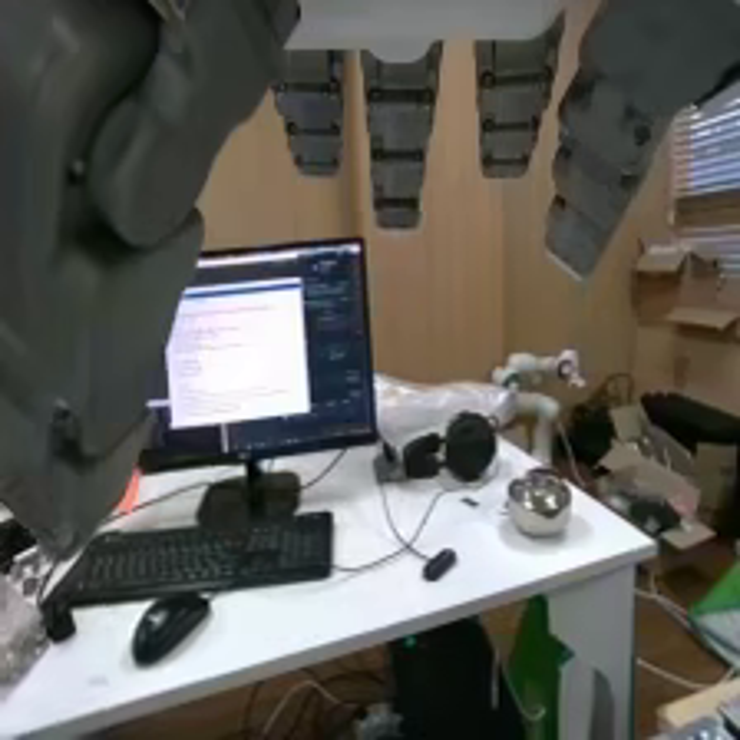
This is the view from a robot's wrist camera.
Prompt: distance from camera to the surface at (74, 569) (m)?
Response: about 0.755 meters

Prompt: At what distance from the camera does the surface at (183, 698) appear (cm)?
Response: about 55.6 centimeters

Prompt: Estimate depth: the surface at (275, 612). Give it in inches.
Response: about 25.8 inches

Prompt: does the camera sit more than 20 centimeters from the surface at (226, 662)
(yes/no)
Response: yes

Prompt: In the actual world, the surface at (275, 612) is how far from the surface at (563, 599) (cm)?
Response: about 46.2 centimeters

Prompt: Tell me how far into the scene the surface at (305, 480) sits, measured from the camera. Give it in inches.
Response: about 40.4 inches

